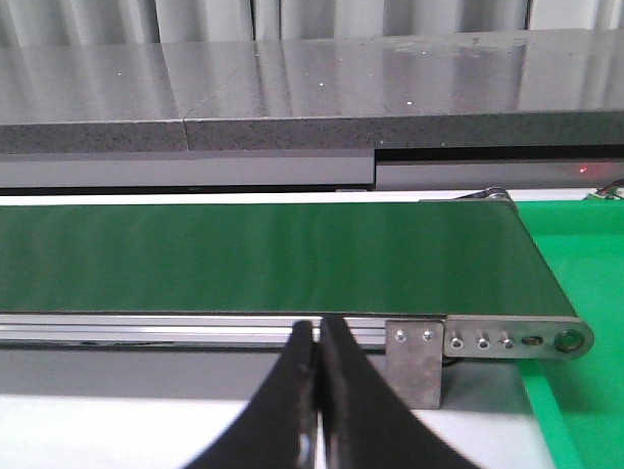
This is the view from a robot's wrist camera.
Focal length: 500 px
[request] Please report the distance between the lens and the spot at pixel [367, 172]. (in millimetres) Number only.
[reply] 603
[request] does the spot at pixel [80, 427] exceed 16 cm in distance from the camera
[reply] Yes.
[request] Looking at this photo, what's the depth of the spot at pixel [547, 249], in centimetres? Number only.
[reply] 47.0
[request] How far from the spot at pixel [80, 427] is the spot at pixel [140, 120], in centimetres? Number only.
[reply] 37.0
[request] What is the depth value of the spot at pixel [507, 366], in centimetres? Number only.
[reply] 35.0
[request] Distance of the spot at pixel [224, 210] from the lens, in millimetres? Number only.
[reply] 422
